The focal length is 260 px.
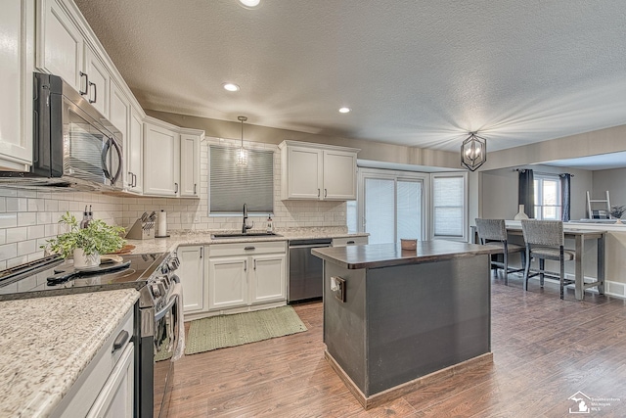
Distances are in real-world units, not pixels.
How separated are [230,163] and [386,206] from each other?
3.22 meters

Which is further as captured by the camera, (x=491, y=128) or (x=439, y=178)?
(x=439, y=178)

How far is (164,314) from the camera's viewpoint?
4.58 feet

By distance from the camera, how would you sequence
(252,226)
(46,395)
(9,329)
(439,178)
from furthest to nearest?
(439,178) > (252,226) > (9,329) > (46,395)

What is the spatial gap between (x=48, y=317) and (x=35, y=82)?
0.90m

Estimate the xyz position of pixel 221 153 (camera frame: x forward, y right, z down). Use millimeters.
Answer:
(3586, -1239, -755)

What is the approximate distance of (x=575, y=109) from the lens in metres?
3.17

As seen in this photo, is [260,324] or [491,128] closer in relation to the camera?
[260,324]

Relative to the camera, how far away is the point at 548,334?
8.40 ft

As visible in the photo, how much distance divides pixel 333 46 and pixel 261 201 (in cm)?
232

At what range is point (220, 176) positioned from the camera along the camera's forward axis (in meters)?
3.60

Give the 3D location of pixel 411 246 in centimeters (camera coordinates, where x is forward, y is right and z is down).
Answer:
(201, 75, 28)

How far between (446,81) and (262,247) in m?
2.60

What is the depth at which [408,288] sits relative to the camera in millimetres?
1820

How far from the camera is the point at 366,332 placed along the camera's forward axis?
5.53 feet

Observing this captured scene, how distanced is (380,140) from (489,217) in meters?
3.08

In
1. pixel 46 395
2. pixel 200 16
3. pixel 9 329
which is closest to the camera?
pixel 46 395

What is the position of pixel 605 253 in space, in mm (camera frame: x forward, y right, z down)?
(3758, 4158, 625)

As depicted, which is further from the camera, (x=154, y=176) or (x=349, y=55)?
(x=154, y=176)

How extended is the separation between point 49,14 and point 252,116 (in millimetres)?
2304

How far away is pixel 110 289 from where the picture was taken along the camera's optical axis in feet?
3.80

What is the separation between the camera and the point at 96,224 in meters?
1.43

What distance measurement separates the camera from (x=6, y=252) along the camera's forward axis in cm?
138
